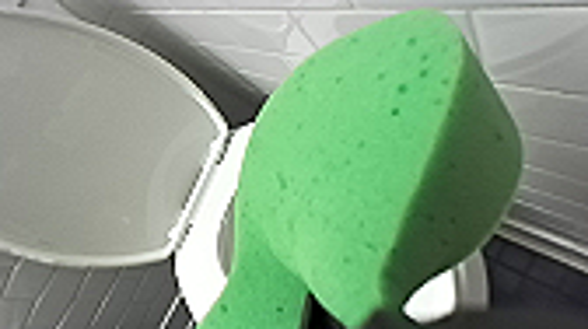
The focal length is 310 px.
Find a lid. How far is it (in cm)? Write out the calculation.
Pixel: (113, 131)
Endpoints: (113, 36), (113, 264)
Apparent span = 264 - 36 = 228 px
Real span ≈ 36.6 cm
Depth = focal length × real span / apparent span = 310 × 36.6 / 228 = 49.8 cm
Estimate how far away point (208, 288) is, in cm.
46.3
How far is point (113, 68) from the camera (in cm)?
47.0
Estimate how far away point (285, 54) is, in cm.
46.5
